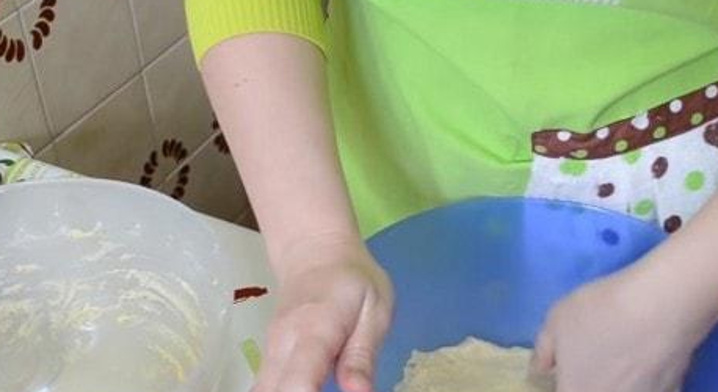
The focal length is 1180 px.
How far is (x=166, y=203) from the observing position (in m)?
0.79

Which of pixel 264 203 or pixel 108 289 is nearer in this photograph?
pixel 264 203

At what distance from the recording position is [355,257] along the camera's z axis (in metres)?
0.59

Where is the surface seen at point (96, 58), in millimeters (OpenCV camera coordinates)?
(-241, -126, 1077)

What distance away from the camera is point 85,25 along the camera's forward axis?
3.45ft

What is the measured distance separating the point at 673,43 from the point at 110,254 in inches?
15.9

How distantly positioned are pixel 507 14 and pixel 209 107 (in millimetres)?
647

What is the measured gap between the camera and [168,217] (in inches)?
31.3

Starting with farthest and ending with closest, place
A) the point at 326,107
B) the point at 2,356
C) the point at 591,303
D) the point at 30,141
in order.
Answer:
the point at 30,141
the point at 2,356
the point at 326,107
the point at 591,303

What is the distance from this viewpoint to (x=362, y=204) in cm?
84

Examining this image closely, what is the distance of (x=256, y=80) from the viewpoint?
2.14ft

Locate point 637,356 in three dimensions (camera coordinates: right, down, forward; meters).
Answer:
(0.13, 0.07, 0.55)

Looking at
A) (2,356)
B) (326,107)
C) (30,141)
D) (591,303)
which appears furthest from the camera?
(30,141)

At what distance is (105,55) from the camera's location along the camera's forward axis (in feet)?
3.57

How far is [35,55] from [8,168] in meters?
0.11

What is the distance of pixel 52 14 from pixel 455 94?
0.44m

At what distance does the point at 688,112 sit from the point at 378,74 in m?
0.20

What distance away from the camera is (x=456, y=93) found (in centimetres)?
73

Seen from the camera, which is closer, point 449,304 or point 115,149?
point 449,304

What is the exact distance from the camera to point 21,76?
3.27 ft

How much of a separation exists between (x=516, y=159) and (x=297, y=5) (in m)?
0.16

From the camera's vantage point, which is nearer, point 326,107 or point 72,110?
point 326,107

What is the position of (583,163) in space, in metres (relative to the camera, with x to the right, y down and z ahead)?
(0.14, -0.02, 0.71)
